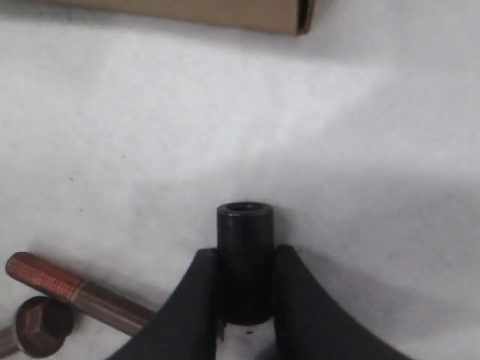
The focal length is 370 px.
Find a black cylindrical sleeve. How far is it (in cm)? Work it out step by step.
Position in the image: (245, 240)
Edge pixels: (245, 202), (245, 325)
Apparent size = 325 − 202 = 123 px
Actual size ≈ 3.6 cm
Depth = focal length × actual size / apparent size = 370 × 3.6 / 123 = 10.8 cm
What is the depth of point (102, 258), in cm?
12.7
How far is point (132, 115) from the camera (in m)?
0.122
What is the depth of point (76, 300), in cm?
12.5
